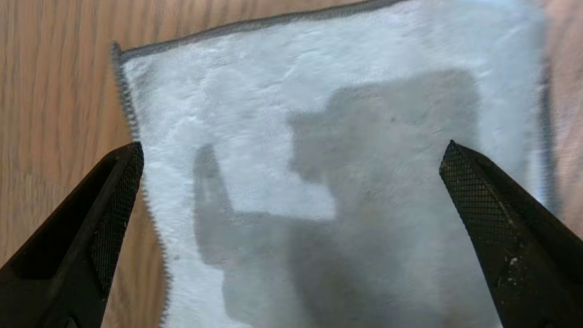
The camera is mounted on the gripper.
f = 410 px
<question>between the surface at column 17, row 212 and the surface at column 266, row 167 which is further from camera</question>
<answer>The surface at column 17, row 212</answer>
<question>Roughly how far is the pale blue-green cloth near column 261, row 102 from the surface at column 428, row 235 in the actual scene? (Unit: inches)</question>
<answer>3.5 inches</answer>
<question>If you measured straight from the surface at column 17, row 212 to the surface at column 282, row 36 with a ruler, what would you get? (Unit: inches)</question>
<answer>7.3 inches</answer>
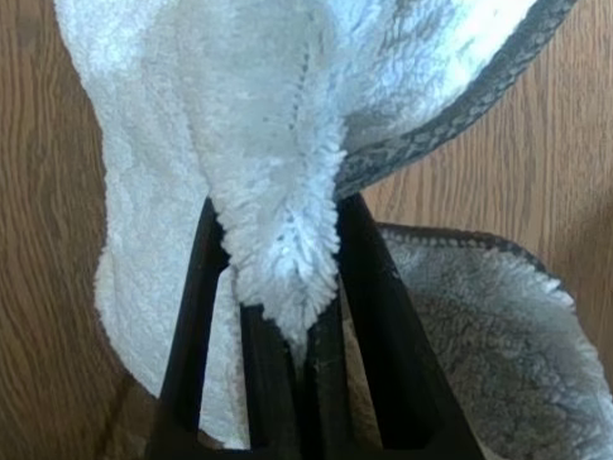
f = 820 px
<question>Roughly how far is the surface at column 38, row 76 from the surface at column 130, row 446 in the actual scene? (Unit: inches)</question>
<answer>10.0 inches</answer>
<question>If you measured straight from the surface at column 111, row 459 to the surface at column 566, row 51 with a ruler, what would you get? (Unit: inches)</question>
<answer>15.0 inches</answer>
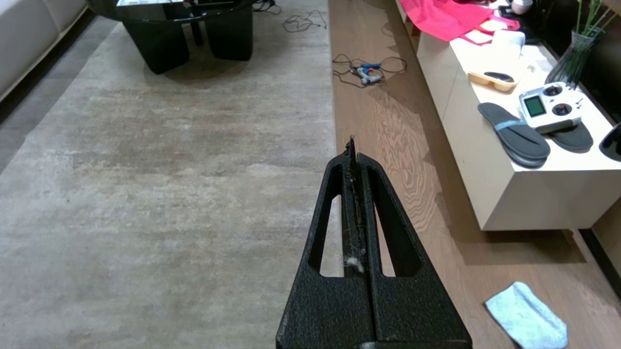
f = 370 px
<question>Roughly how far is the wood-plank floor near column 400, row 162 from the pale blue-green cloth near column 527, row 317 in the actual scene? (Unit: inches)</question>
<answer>29.2 inches</answer>
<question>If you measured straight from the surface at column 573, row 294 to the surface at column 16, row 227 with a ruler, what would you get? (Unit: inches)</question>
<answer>77.6 inches</answer>
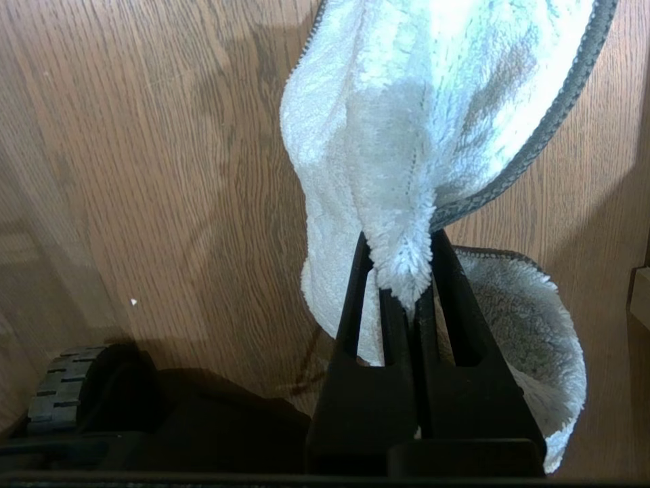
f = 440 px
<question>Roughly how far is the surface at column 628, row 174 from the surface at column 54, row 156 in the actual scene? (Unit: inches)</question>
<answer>23.3 inches</answer>
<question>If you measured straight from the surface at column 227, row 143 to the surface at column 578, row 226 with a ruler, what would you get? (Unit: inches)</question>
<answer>15.1 inches</answer>
